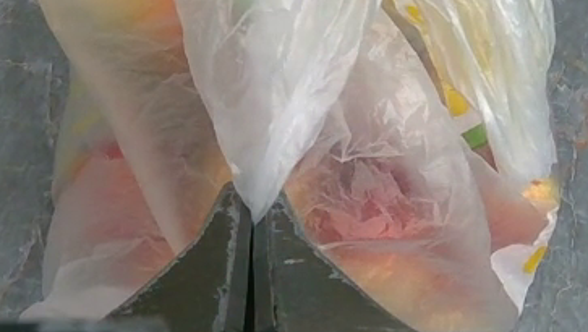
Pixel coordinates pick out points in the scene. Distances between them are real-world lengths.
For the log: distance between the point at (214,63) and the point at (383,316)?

It's about 6.3 cm.

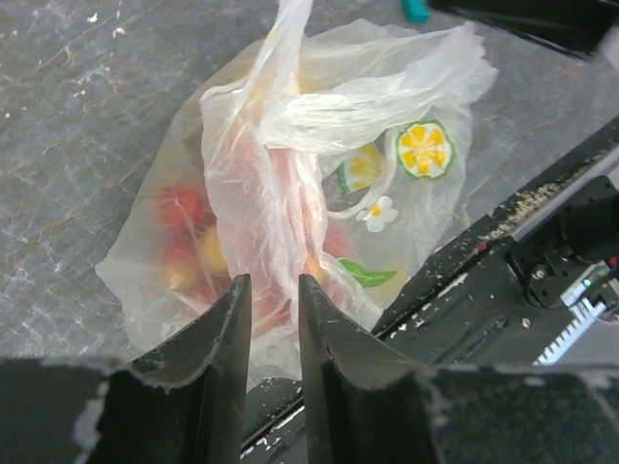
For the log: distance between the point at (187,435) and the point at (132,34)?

It's about 41.1 cm.

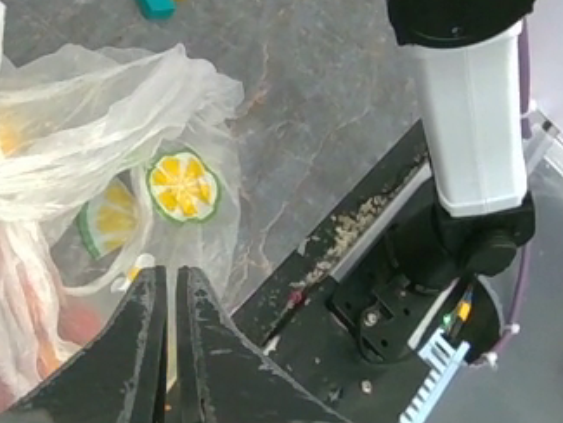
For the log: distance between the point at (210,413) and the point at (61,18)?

It's about 58.1 cm.

